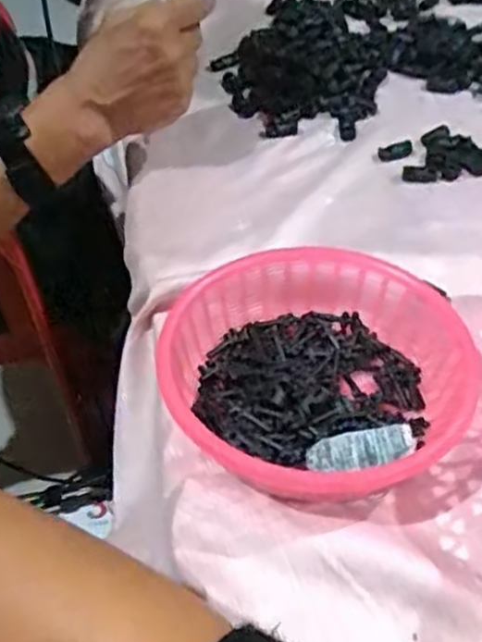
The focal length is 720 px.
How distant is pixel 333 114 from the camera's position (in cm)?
66.2

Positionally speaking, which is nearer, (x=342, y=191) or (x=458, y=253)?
(x=458, y=253)

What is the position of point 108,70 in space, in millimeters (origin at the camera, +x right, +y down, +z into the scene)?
(-96, -178, 534)

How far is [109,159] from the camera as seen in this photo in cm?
68.7

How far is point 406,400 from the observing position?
0.432 meters

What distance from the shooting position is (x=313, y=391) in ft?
1.381

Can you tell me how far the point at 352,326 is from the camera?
0.470 m

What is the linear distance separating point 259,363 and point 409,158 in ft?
0.881

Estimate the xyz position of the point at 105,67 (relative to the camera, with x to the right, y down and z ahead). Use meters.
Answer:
(-0.098, -0.180, 0.532)

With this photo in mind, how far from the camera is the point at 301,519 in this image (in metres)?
0.367

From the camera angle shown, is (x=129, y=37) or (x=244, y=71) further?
(x=244, y=71)

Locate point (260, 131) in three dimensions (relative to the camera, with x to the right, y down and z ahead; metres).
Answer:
(0.016, -0.163, 0.649)

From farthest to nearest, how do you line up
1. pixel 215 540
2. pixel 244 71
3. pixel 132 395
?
1. pixel 244 71
2. pixel 132 395
3. pixel 215 540

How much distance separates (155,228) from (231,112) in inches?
6.77

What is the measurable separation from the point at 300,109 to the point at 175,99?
14.0cm

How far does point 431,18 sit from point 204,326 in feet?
1.678

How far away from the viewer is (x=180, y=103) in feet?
1.859

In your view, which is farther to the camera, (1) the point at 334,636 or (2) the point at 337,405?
(2) the point at 337,405

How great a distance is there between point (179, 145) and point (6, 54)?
0.207 metres

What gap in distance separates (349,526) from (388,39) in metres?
0.551

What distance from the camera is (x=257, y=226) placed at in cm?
55.2

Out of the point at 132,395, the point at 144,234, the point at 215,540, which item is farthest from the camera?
the point at 144,234

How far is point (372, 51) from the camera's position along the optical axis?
725 mm
